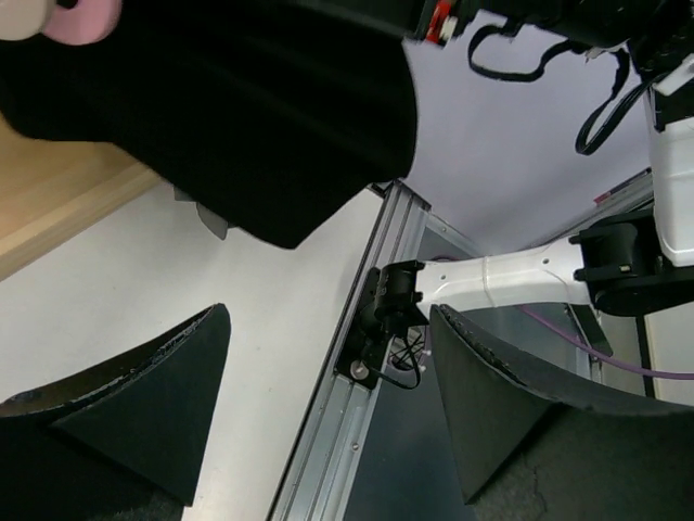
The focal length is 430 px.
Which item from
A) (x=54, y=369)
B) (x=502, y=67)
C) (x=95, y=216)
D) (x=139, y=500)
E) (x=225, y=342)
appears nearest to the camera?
(x=139, y=500)

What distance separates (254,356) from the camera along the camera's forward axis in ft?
1.878

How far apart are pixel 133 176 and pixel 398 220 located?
45.9cm

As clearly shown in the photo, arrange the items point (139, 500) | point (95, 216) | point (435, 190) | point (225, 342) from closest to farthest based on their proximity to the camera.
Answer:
point (139, 500) < point (225, 342) < point (95, 216) < point (435, 190)

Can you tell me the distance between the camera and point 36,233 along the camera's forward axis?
46.5 cm

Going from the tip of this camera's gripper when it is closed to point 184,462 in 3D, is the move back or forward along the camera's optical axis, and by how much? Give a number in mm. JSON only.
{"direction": "back", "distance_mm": 41}

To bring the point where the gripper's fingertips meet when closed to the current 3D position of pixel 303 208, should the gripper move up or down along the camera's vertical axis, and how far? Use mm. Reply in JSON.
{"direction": "up", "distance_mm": 65}

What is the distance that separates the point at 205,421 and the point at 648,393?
9.311 feet

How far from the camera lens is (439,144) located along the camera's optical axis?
0.749 metres

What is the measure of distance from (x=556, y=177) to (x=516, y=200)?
0.271ft

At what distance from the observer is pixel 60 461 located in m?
0.062

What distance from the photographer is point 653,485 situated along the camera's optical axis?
0.047m

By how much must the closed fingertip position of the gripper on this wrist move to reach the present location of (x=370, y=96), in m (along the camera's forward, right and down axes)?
(0.136, 0.022, -0.130)

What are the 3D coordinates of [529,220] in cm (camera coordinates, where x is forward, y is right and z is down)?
(79.8, 34.8, -8.3)

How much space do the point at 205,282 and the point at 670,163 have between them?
0.520 meters

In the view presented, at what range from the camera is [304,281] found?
2.161 feet

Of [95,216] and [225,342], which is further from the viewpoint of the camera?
[95,216]

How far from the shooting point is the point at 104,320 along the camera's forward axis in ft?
1.662

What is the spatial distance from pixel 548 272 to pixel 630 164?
341 millimetres

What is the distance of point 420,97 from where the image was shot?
69.6 cm

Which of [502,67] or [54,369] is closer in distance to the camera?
[54,369]

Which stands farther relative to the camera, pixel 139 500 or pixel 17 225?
pixel 17 225

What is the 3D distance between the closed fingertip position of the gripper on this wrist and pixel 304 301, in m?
0.499

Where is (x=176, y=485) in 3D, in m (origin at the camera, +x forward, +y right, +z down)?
(0.103, -0.041, 0.054)

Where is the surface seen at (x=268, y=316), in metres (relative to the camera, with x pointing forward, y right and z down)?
(0.607, -0.108, 0.072)

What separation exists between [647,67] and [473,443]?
0.824 feet

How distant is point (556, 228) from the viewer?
0.788 meters
